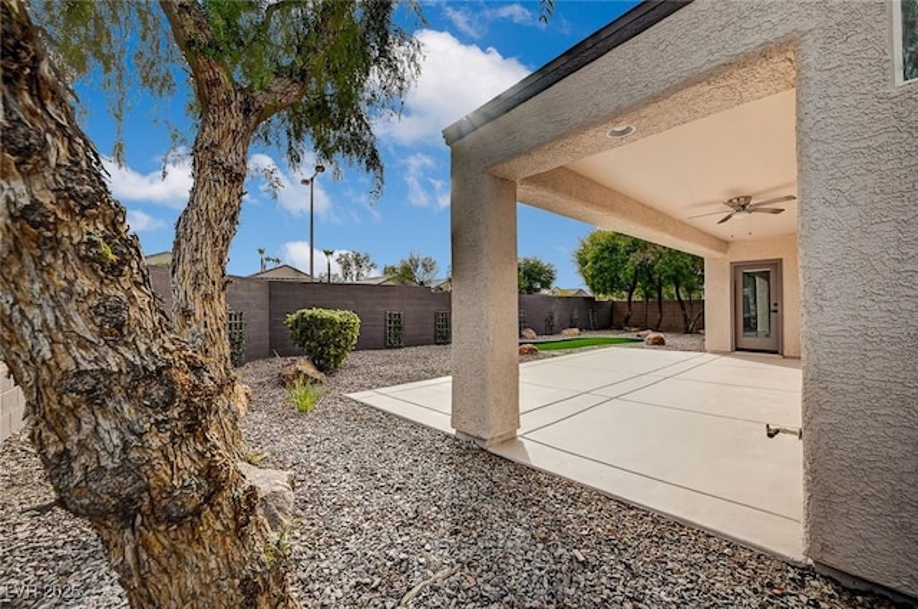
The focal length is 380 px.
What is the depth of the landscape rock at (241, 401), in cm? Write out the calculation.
Edges: (243, 383), (238, 417)
True size ≈ 34.1 cm
Size in pixels = √((243 − 238)² + (417 − 383)²) = 34 px
Depth = focal length × true size / size in pixels = 380 × 34.1 / 34 = 381.1 cm
